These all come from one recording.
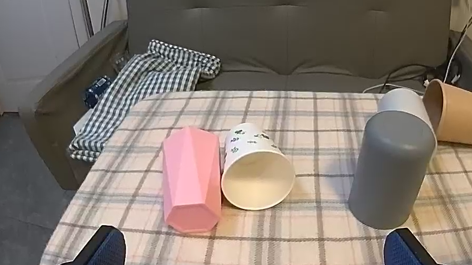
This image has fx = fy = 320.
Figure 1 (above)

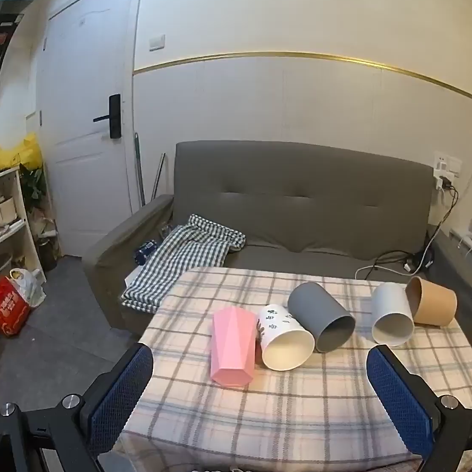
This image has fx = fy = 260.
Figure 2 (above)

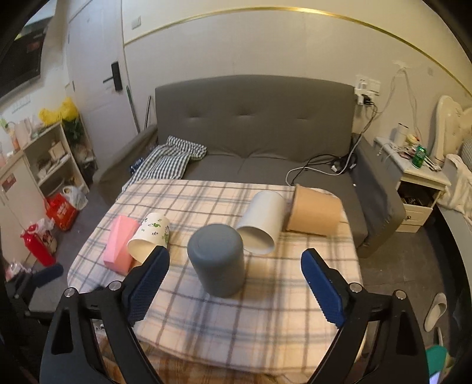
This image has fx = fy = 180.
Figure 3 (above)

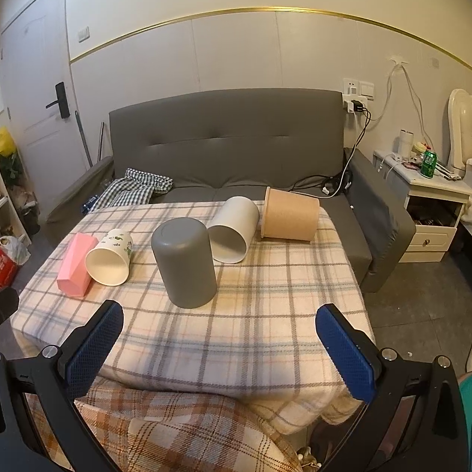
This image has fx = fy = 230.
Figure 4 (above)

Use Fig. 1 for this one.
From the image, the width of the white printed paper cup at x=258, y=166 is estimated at 7.1 centimeters.
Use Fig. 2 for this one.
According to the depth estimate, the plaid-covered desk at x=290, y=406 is 29.5 centimeters from the camera.
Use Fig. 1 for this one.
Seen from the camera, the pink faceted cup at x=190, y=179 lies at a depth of 29.3 centimeters.
